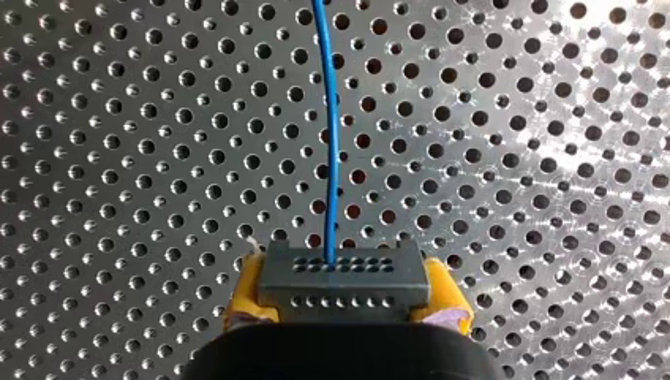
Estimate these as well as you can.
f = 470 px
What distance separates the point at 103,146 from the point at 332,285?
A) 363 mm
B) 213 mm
B
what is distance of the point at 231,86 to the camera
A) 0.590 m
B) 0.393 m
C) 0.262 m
C
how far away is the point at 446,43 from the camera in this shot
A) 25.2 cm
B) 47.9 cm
A
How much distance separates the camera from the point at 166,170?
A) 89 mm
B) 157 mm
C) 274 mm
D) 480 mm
C
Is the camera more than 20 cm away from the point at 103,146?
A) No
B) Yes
B
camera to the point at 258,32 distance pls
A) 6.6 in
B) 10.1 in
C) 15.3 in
B
